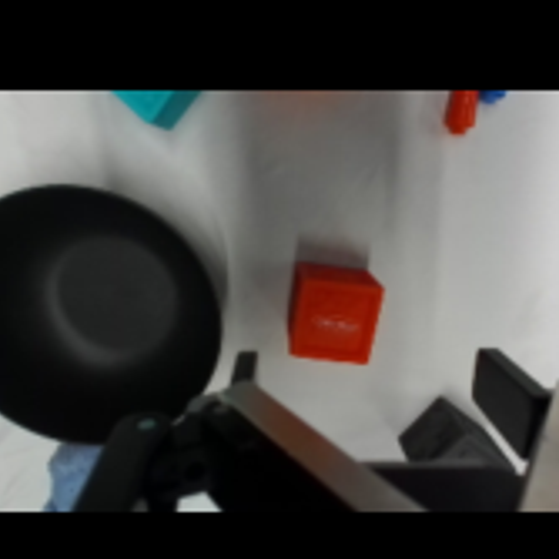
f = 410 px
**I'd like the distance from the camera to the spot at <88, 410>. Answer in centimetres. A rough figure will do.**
I'd estimate 30 cm.

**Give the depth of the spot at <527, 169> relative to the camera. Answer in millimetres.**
About 303 mm.

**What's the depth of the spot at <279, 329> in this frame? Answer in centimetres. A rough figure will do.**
I'd say 33 cm.

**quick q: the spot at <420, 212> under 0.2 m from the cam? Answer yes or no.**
No.

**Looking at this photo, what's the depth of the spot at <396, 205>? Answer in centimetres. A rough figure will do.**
31 cm from the camera.

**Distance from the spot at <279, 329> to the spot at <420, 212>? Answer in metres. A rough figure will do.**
About 0.14 m.

